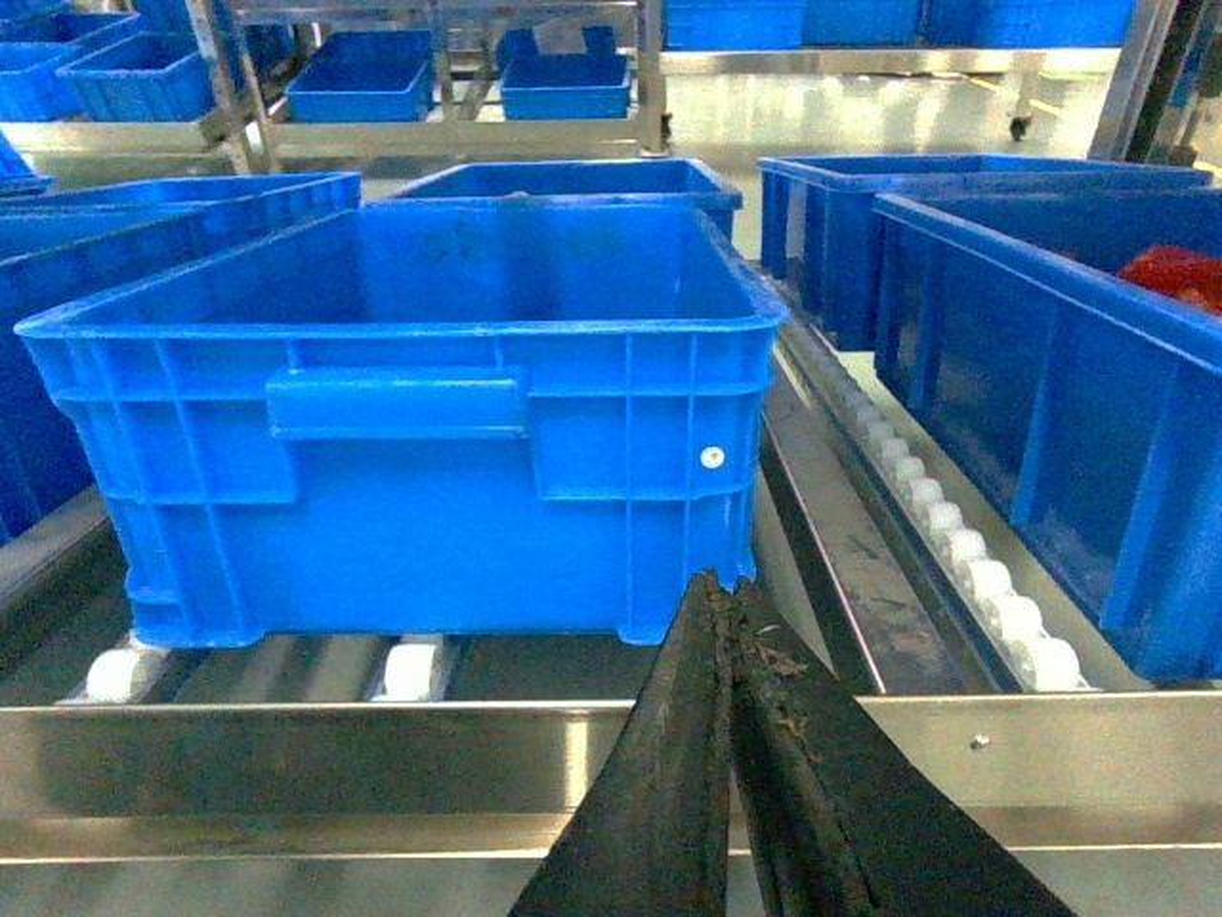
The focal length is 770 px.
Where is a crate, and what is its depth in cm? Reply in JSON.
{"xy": [421, 421], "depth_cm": 30.4}
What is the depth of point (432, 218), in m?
0.683
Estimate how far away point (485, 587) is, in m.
0.346
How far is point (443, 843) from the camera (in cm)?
32.5
